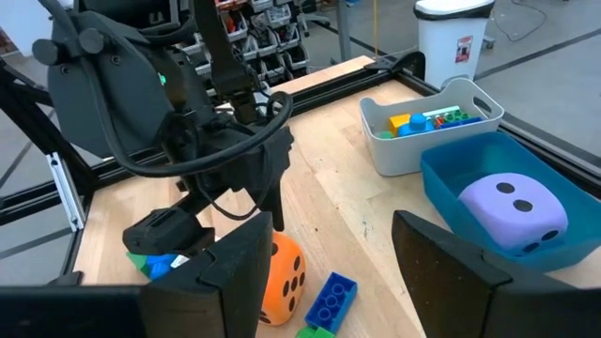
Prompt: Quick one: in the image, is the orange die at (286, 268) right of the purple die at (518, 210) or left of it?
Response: left

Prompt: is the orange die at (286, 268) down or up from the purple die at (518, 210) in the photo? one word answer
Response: down

